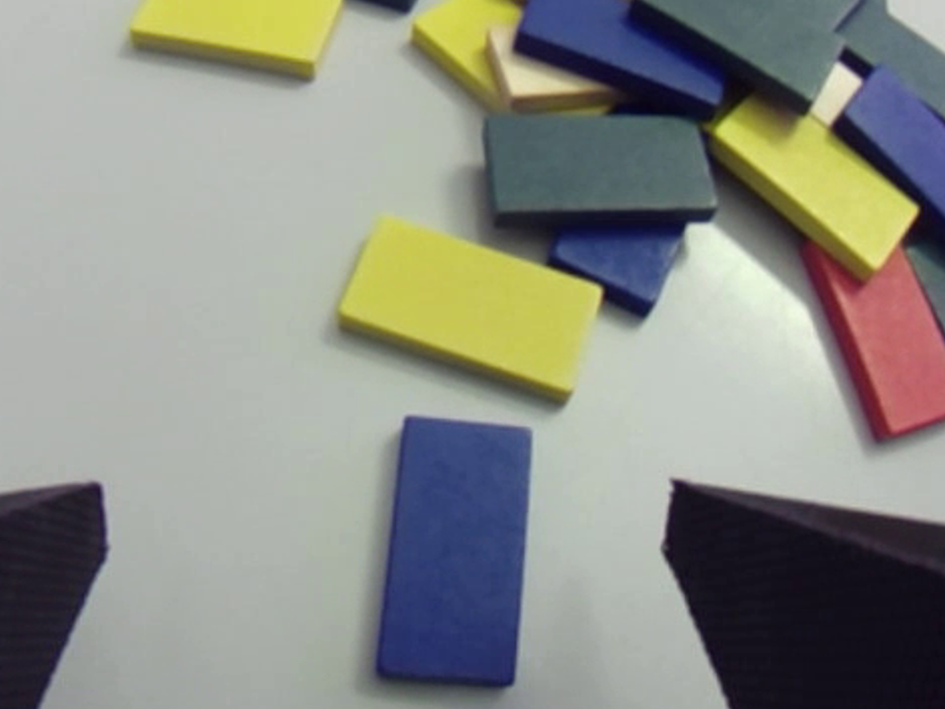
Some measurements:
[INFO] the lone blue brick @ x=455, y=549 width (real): 0.021 m.
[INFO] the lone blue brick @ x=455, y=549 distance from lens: 0.136 m.
